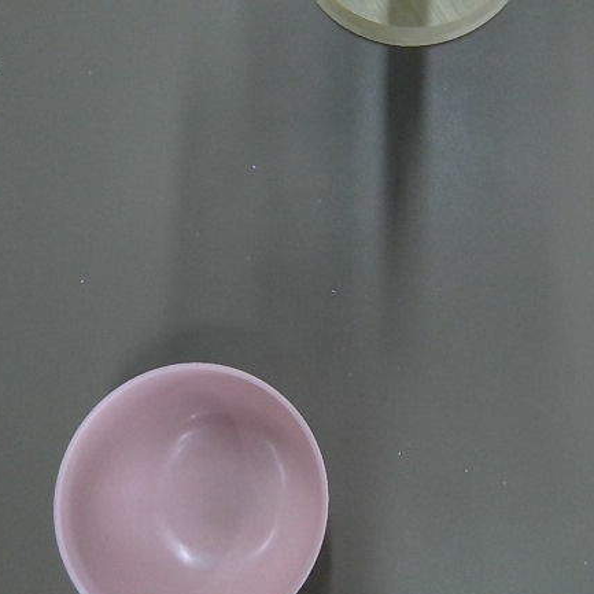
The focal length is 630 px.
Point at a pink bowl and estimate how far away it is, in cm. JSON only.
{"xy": [191, 501], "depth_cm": 36.7}
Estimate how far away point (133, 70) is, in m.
0.399
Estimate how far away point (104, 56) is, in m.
0.400
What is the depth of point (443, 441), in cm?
37.4
